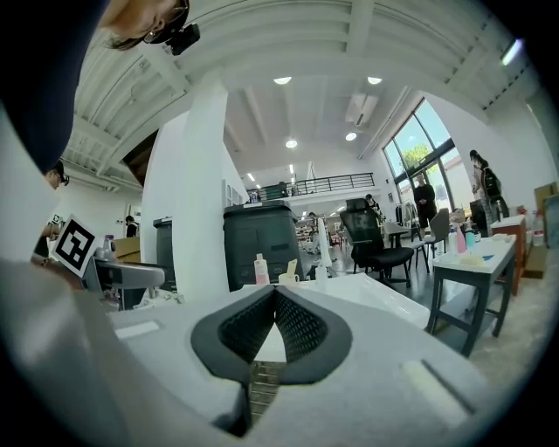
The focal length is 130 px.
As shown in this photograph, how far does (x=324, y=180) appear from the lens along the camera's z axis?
581.8 centimetres

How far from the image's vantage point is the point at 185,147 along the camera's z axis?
706 mm

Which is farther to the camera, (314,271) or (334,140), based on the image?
(334,140)

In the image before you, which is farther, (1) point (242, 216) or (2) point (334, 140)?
(2) point (334, 140)

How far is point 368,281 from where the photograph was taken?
1.774ft

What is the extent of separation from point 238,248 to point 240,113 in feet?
19.358

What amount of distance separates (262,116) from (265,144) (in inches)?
57.04

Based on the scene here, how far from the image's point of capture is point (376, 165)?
16.726ft

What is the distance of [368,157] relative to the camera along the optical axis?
5.534 m

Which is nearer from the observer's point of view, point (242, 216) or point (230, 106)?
point (242, 216)

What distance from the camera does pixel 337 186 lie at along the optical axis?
5717mm

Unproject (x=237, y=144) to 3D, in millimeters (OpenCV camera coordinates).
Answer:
(-1956, -3659, 5551)

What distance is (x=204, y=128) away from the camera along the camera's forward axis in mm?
730

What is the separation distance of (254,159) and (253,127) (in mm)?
1527

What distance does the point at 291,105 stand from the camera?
398.8 cm

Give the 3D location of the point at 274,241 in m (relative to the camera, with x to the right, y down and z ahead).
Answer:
(-0.026, 0.131, 0.873)

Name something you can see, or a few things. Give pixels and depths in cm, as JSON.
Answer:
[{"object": "toothbrush", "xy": [290, 268], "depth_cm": 57.1}]

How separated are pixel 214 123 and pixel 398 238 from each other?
211.7 cm
